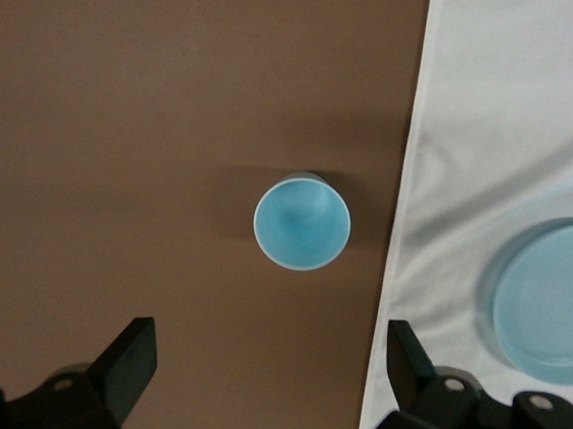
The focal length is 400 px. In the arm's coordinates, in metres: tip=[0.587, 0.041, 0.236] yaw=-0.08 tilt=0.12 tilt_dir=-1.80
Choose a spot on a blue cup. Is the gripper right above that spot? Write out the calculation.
Blue cup: pixel (303, 223)
Spot straight below the gripper: (289, 207)
Gap right in the picture: about 0.014 m
Gap up in the picture: about -0.017 m
Picture right, in the arm's axes = (cos(yaw), sin(yaw)) = (cos(-0.08), sin(-0.08)) = (0.997, -0.080)
Picture up, in the arm's axes = (-sin(yaw), cos(yaw)) = (0.080, 0.997)
Move = gap right * picture right + gap up * picture up = 0.014 * (0.997, -0.080) + (-0.017) * (0.080, 0.997) = (0.013, -0.018) m
New position = tip + move = (0.587, 0.041) + (0.013, -0.018) = (0.600, 0.023) m
Distance to move = sqrt(0.013^2 + (-0.018)^2) = 0.022 m
Lined up (within 0.02 m)? 0.022 >= 0.02, so no
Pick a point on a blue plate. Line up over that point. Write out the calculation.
Blue plate: pixel (555, 297)
Spot straight below the gripper: (289, 207)
Gap right in the picture: about 0.279 m
Gap up in the picture: about -0.104 m
Picture right, in the arm's axes = (cos(yaw), sin(yaw)) = (cos(-0.08), sin(-0.08)) = (0.997, -0.080)
Picture up, in the arm's axes = (-sin(yaw), cos(yaw)) = (0.080, 0.997)
Move = gap right * picture right + gap up * picture up = 0.279 * (0.997, -0.080) + (-0.104) * (0.080, 0.997) = (0.270, -0.126) m
New position = tip + move = (0.587, 0.041) + (0.270, -0.126) = (0.857, -0.085) m
Distance to move = sqrt(0.270^2 + (-0.126)^2) = 0.298 m
Lined up before the move (within 0.02 m)? 0.298 >= 0.02, so no
